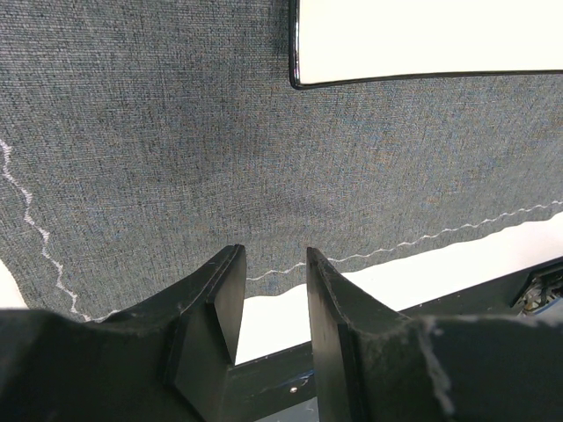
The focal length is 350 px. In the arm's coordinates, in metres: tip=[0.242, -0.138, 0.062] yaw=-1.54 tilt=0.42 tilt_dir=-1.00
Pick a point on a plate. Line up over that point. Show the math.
Plate: at (422, 40)
Spot straight below the gripper: (242, 185)
Offset right in the image ≈ 0.087 m
Offset up in the image ≈ 0.070 m
Image right, in the arm's axes = (cos(yaw), sin(yaw)) = (cos(-1.54), sin(-1.54)) = (0.031, -1.000)
Image up, in the arm's axes = (-sin(yaw), cos(yaw)) = (1.000, 0.031)
Move = offset right × image right + offset up × image up = 0.087 × (0.031, -1.000) + 0.070 × (1.000, 0.031) = (0.073, -0.085) m
Goal = tip + move = (0.242, -0.138) + (0.073, -0.085) = (0.315, -0.223) m
Distance to move = √(0.073² + (-0.085)²) = 0.112 m
Lined up before the move (within 0.02 m)? 0.112 ≥ 0.02, so no
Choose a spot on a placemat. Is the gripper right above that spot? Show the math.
Placemat: at (176, 132)
Spot straight below the gripper: (242, 185)
Offset right in the image ≈ -0.029 m
Offset up in the image ≈ 0.037 m
Image right, in the arm's axes = (cos(yaw), sin(yaw)) = (cos(-1.54), sin(-1.54)) = (0.031, -1.000)
Image up, in the arm's axes = (-sin(yaw), cos(yaw)) = (1.000, 0.031)
Move = offset right × image right + offset up × image up = -0.029 × (0.031, -1.000) + 0.037 × (1.000, 0.031) = (0.036, 0.030) m
Goal = tip + move = (0.242, -0.138) + (0.036, 0.030) = (0.278, -0.108) m
Distance to move = √(0.036² + 0.030²) = 0.047 m
Lined up (within 0.02 m)? 0.047 ≥ 0.02, so no
